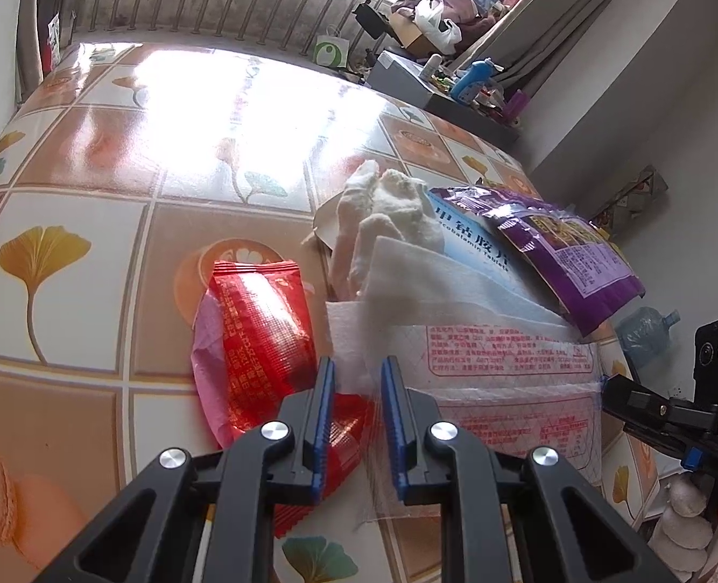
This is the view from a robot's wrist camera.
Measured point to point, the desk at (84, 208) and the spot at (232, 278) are 91 millimetres apart.
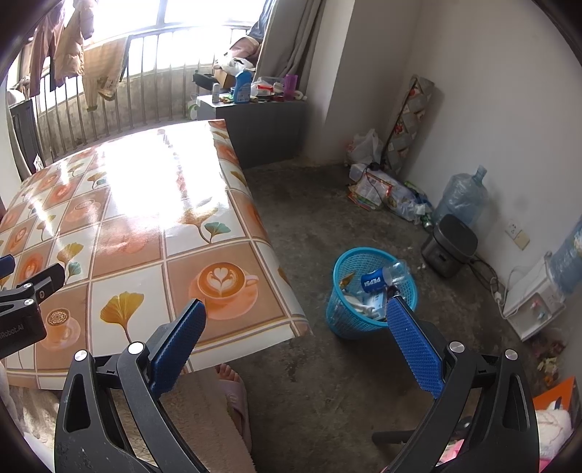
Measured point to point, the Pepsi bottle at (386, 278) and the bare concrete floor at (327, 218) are 475 millimetres apart.
